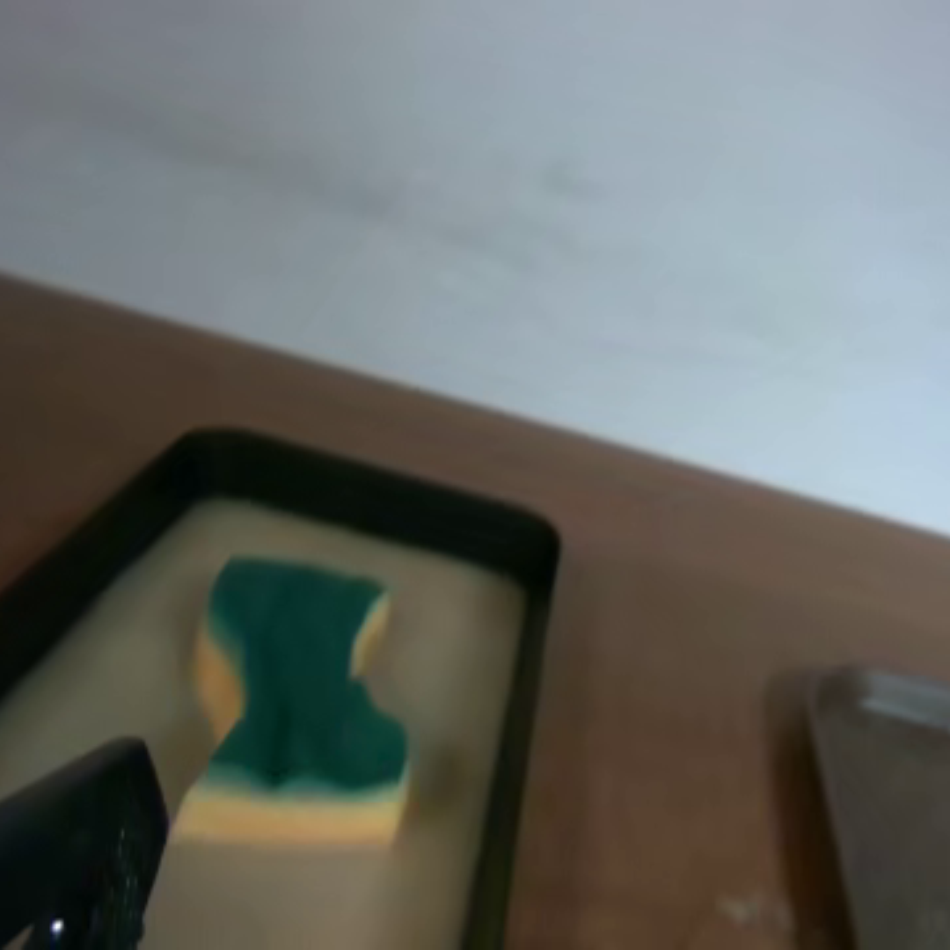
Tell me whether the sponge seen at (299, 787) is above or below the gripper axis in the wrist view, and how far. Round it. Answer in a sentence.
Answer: The vertical component of the sponge's offset from the gripper axis, in the wrist image, is 13 cm down.
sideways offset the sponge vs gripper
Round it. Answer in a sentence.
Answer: The side-to-side move that centers the gripper on the sponge is 9 cm left.
